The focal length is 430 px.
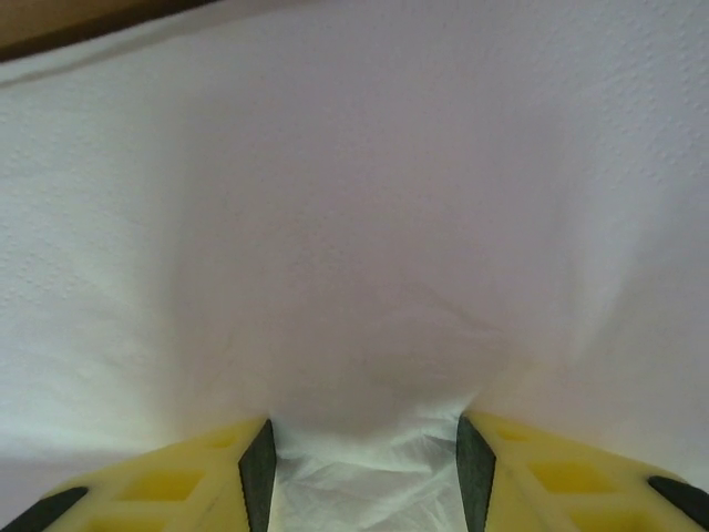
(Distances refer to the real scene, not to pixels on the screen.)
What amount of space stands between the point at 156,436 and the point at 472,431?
6.6 centimetres

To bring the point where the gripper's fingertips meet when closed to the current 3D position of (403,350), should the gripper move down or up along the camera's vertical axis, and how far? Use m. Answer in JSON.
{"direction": "up", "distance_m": 0.019}

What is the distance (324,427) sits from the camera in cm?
9.6

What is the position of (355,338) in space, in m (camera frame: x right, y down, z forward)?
(-0.001, 0.015, 0.087)

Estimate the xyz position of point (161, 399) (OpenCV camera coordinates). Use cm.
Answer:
(-4.1, 2.7, 8.9)

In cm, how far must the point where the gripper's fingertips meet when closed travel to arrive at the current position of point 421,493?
2.6

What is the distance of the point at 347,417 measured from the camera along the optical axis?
0.09 meters

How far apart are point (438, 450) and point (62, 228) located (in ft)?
0.30

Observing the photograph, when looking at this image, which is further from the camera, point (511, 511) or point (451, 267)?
point (451, 267)

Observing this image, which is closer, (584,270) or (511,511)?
(511,511)

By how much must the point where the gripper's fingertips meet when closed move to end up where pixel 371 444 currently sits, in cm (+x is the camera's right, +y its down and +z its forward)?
(0.1, 0.4, 0.6)

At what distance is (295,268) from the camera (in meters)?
0.08

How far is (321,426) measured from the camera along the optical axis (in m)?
0.10

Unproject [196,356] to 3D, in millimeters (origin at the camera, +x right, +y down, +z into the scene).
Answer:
(-32, 18, 86)

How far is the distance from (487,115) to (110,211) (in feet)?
0.23

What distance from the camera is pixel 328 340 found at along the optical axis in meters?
0.09

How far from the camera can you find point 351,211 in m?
0.08

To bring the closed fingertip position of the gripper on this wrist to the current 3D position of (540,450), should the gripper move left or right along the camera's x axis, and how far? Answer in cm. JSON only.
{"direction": "right", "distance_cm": 2.9}

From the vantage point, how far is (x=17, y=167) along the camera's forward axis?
76mm

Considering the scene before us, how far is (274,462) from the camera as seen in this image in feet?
0.31

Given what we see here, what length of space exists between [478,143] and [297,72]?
34 millimetres

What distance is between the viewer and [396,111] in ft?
0.24

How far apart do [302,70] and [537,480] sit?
75 mm

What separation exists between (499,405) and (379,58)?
0.241ft
